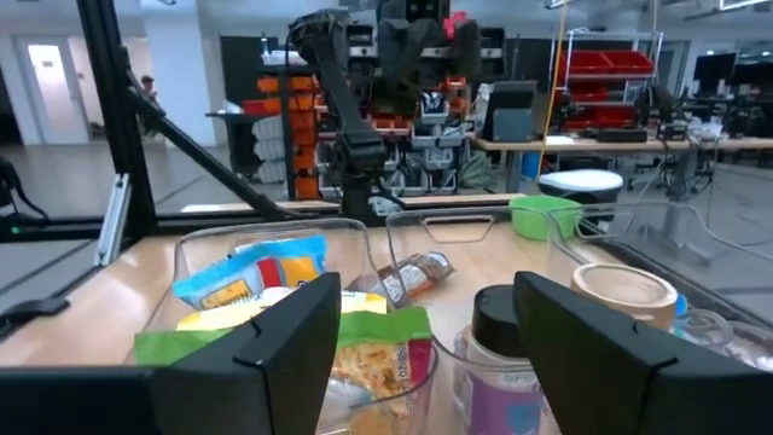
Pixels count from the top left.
From the end effector fingertips to the packet @ 278,264 it is 0.216m.
